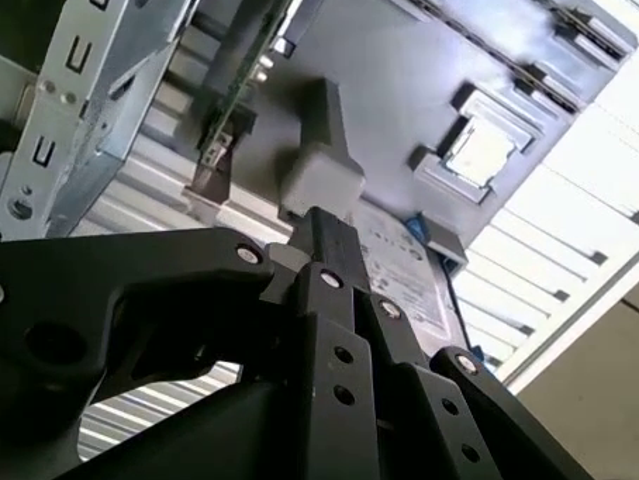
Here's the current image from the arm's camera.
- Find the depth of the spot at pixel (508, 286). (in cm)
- 43.3 centimeters
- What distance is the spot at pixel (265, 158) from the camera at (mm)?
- 371 millimeters
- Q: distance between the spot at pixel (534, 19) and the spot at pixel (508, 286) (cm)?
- 19.5 centimeters
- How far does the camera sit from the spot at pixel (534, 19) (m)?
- 0.329 meters
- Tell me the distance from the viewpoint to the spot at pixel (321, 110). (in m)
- 0.305 meters
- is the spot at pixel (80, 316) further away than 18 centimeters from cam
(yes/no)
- no
